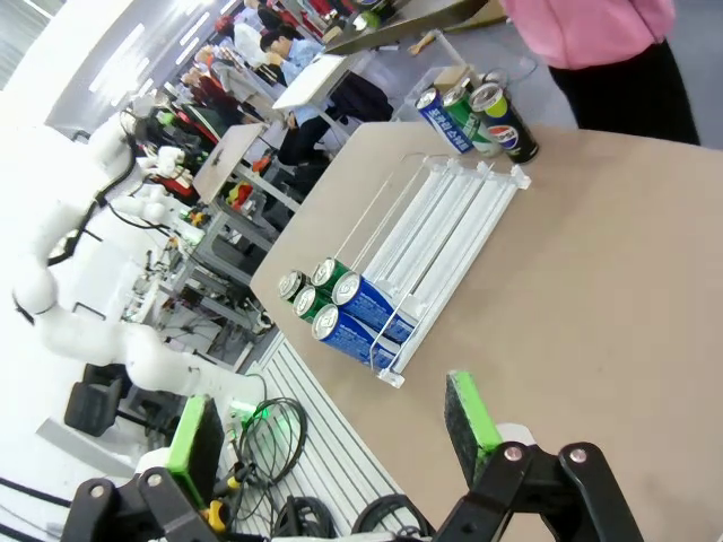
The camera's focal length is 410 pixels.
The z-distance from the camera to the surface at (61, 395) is 2.7 m.
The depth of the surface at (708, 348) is 0.3 m.
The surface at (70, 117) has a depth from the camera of 3.4 m.
